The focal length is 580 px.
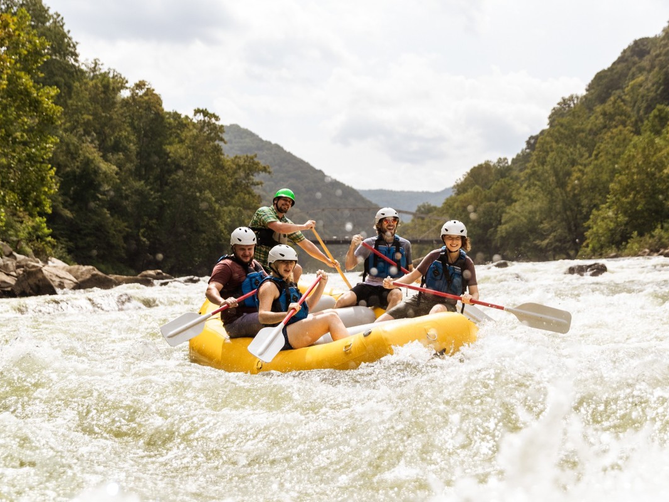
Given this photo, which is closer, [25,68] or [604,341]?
[604,341]

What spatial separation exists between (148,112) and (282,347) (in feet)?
99.5

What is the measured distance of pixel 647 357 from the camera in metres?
4.37

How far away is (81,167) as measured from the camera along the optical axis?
24.9 meters

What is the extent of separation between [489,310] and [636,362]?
482 centimetres

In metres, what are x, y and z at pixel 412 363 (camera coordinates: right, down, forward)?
(0.61, 0.88, 4.57)

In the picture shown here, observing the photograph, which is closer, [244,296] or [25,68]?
[244,296]

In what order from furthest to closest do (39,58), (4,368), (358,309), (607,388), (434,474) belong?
(39,58) → (358,309) → (4,368) → (607,388) → (434,474)

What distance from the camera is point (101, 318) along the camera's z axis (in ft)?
31.8

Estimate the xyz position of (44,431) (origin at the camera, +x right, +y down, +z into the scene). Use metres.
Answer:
(-1.78, 1.11, 3.61)

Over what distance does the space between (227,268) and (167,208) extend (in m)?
28.8

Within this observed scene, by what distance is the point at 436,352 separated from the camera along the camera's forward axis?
477 cm

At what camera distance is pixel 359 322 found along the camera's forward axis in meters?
6.04

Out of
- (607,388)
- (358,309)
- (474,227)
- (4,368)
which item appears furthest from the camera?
(474,227)

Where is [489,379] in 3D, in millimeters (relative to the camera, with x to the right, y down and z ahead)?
(1071, 883, 4014)

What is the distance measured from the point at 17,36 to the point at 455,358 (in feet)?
40.0

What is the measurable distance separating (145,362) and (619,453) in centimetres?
429

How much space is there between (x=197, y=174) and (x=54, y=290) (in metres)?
20.6

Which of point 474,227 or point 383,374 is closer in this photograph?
point 383,374

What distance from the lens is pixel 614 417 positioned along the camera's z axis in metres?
3.39

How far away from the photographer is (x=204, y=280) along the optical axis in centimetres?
2145

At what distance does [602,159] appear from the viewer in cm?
3636

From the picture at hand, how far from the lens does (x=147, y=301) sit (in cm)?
1237
